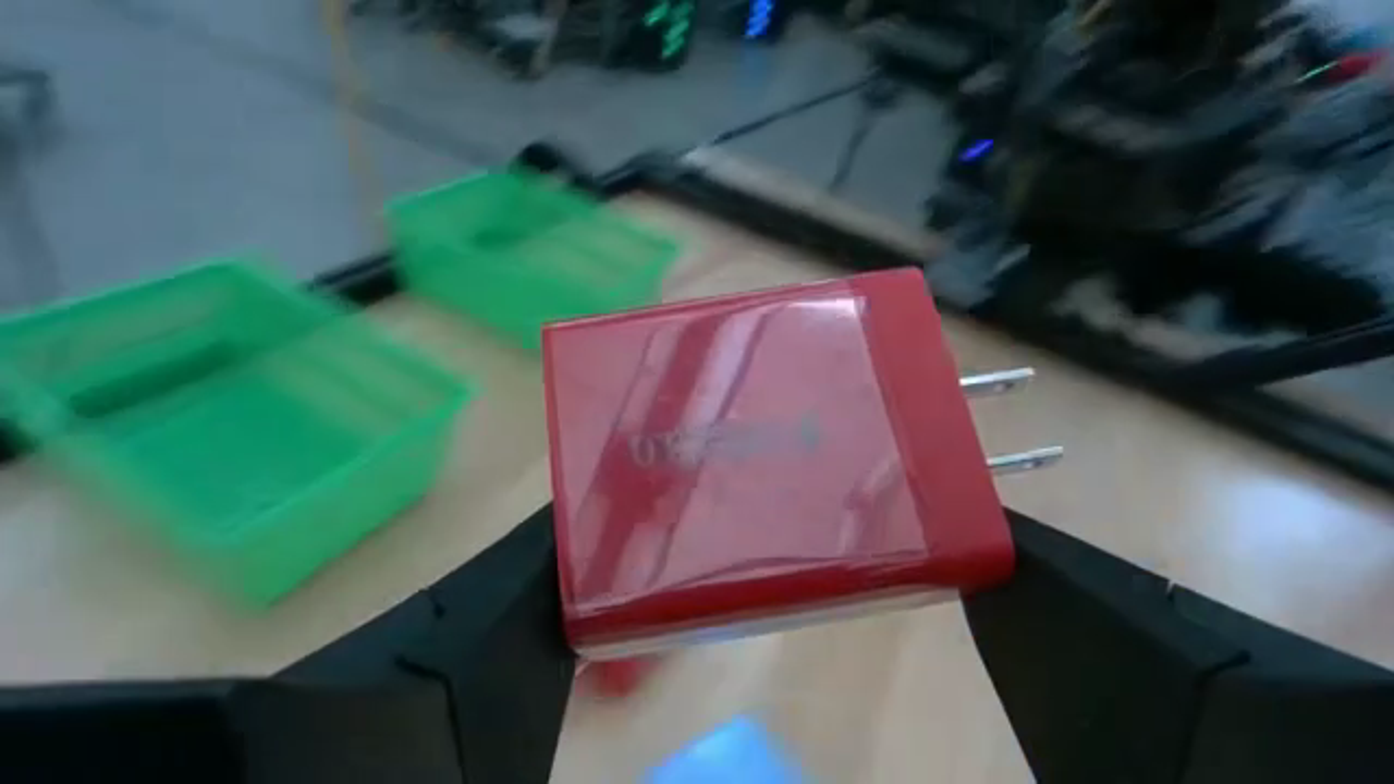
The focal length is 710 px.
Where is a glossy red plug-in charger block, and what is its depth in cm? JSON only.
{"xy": [761, 456], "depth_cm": 8.4}
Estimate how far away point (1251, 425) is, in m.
0.528
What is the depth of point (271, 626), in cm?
24.8
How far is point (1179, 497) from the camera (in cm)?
44.3
